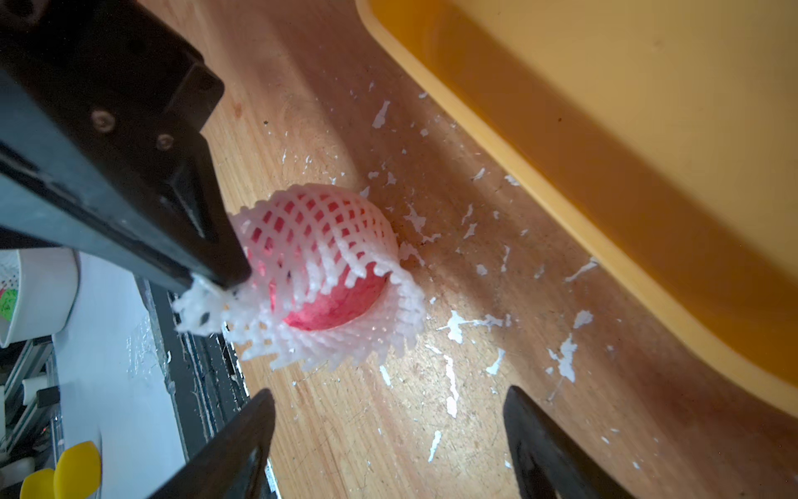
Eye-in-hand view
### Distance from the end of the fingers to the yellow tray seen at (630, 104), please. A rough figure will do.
~159mm

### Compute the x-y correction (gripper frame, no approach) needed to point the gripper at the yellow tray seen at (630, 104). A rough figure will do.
right: 110mm, up: 84mm

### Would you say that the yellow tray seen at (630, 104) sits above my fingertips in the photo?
yes

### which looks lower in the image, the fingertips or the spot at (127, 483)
the spot at (127, 483)

